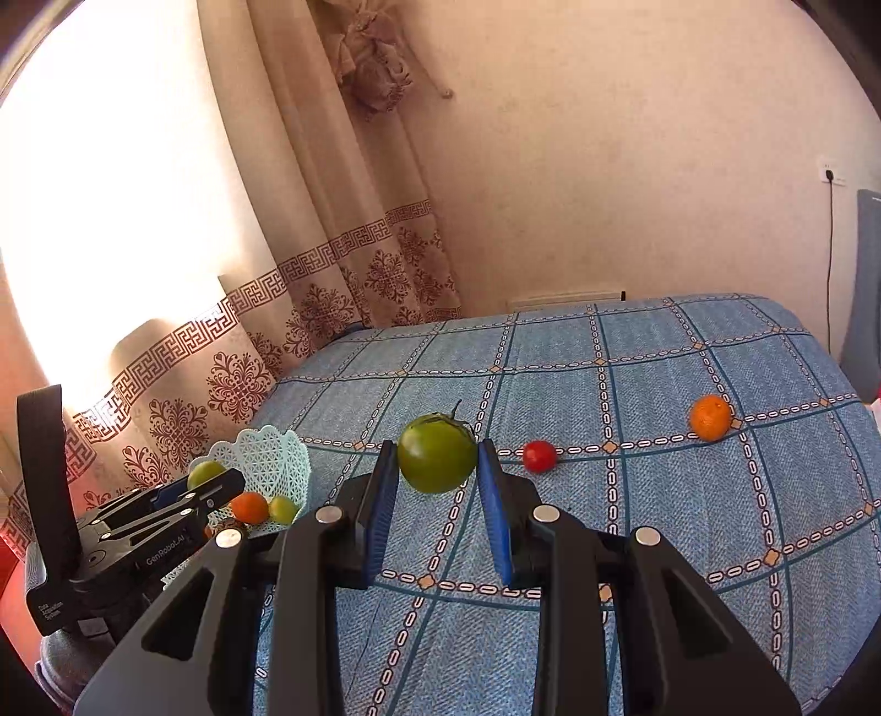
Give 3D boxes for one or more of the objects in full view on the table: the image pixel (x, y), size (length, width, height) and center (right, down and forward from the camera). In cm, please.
red tomato: [539, 456]; [2.6, 1.8, 1.9]; [8.2, 8.3, 26.2] cm

